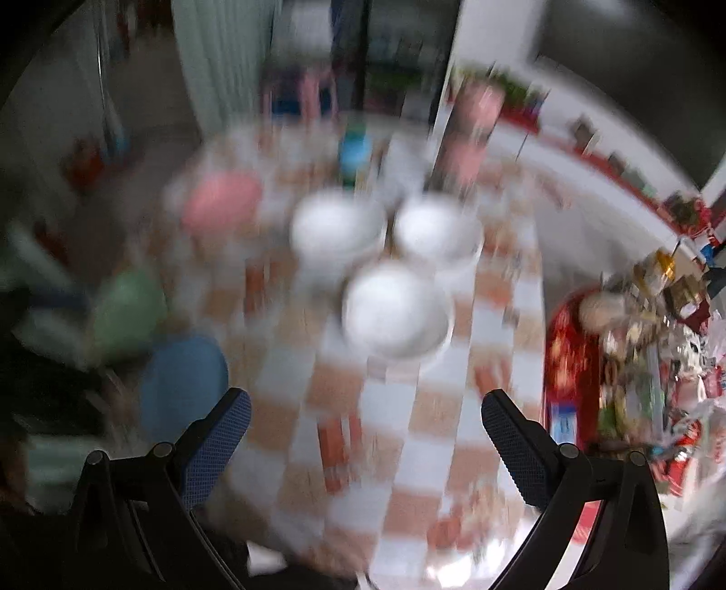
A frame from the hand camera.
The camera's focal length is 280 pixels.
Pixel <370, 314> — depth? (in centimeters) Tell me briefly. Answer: Pixel <370, 314> has a depth from the camera of 34.4 cm.
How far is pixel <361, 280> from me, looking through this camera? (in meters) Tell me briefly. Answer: Pixel <361, 280> has a depth from the camera of 0.323 m.
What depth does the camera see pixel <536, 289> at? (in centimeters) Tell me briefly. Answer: Measured from the camera, pixel <536, 289> is 37.5 cm away.
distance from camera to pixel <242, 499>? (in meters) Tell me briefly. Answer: Measured from the camera, pixel <242, 499> is 0.245 m away.
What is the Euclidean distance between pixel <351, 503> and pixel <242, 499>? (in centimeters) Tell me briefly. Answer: Pixel <242, 499> lies at a distance from pixel <351, 503> of about 12.8 cm.
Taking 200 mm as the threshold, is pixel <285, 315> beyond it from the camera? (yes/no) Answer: Yes.
